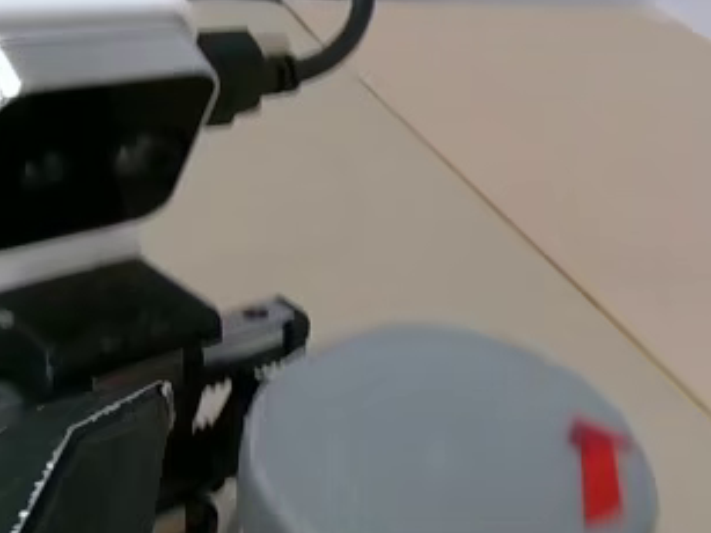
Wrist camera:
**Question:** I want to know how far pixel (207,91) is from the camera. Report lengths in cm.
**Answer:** 15.4 cm

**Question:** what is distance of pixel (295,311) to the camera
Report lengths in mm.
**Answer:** 187 mm

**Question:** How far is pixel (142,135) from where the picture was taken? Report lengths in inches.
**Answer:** 6.0 in

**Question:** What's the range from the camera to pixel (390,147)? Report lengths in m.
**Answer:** 0.529 m

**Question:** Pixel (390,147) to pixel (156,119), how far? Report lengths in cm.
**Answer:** 38.3 cm

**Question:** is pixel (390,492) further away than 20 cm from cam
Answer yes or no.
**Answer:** no

